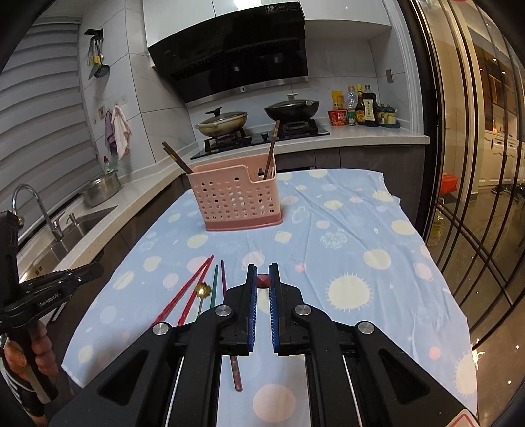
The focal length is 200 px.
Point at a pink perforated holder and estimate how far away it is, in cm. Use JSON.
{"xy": [234, 197], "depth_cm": 42.2}
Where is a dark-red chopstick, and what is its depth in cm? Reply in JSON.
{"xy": [208, 263], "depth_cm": 37.3}
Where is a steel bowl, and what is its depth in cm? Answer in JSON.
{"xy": [102, 187], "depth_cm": 79.9}
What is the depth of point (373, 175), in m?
0.56
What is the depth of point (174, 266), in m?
0.38
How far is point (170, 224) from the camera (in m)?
0.54
